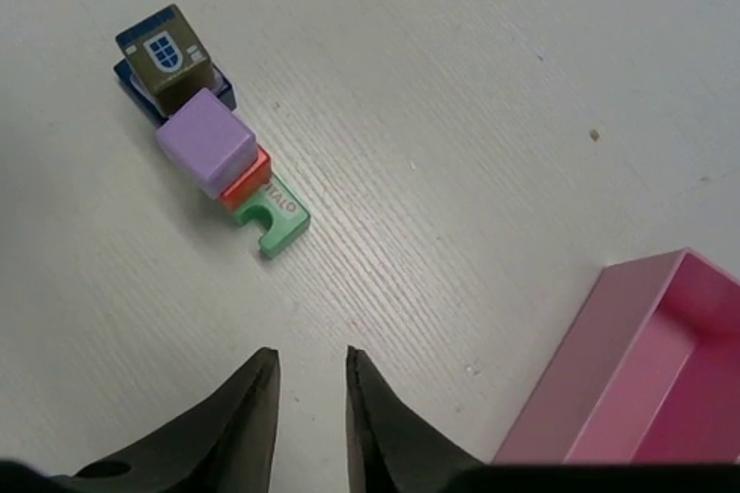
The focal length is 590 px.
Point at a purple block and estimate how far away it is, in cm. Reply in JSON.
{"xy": [204, 139], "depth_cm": 23.9}
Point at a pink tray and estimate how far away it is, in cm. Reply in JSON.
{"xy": [672, 361], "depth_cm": 34.1}
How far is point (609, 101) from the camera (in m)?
0.350
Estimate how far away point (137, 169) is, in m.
0.325
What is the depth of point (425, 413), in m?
0.331
